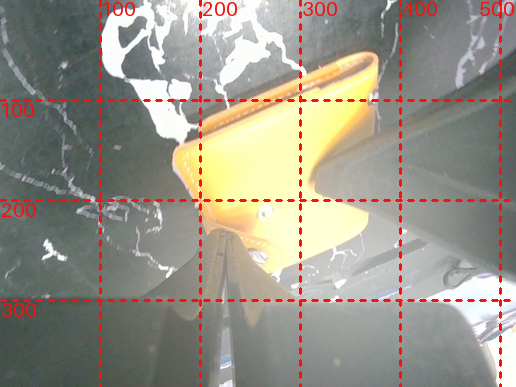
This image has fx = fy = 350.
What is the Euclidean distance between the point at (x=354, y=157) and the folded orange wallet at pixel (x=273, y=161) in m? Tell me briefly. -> About 0.031 meters apart.
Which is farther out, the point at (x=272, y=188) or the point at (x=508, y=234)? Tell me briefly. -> The point at (x=272, y=188) is deeper.
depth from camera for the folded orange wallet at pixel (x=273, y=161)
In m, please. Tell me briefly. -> Maybe 0.141 meters.
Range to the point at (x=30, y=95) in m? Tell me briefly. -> Close to 0.098 meters.
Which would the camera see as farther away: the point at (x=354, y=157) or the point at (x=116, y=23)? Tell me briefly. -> The point at (x=354, y=157) is deeper.
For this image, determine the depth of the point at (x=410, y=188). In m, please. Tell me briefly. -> That's 0.133 meters.
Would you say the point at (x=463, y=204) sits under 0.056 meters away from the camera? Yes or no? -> No.
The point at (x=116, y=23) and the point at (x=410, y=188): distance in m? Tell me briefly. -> About 0.113 meters, straight-line.
